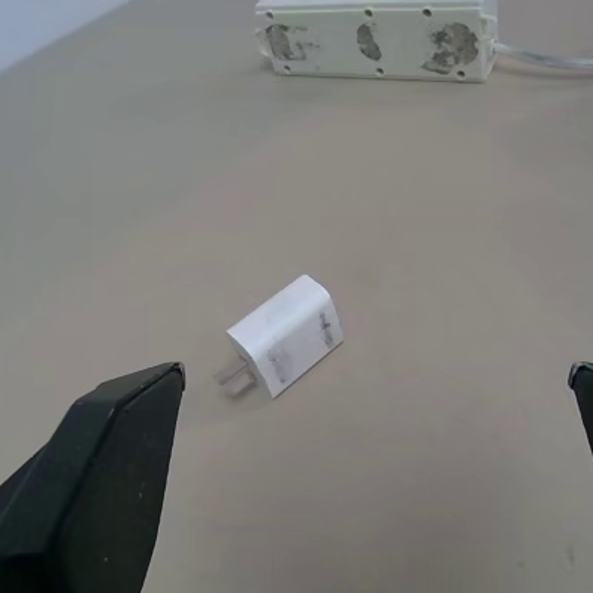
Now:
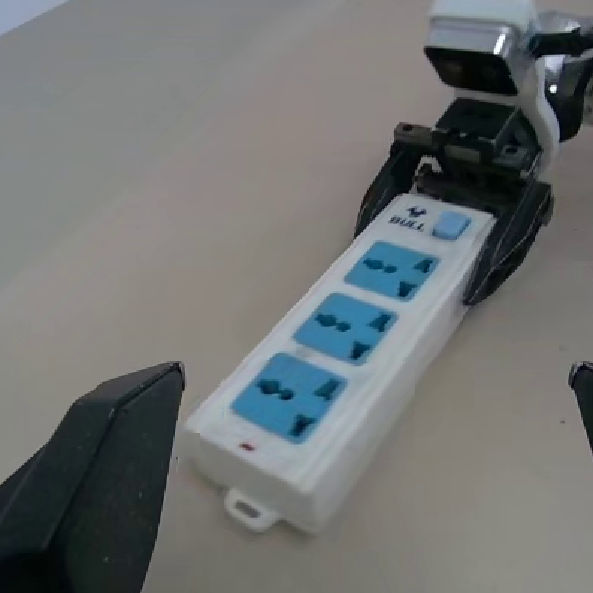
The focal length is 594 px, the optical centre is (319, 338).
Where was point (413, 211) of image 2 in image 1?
moved
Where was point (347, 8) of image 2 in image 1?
out of view
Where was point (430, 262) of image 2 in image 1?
moved
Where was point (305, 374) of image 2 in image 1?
moved
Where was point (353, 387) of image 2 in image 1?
moved
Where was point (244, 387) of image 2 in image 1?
moved
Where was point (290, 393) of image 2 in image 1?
moved
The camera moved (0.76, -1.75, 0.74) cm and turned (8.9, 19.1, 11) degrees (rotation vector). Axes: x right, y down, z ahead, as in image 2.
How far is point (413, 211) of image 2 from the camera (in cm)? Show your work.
Match in image 1: it moved, so can't triangulate
Depth by eye ≈ 30.1 cm
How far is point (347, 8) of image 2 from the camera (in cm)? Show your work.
Match in image 1: out of view, so can't triangulate
Depth by eye ≈ 62.2 cm
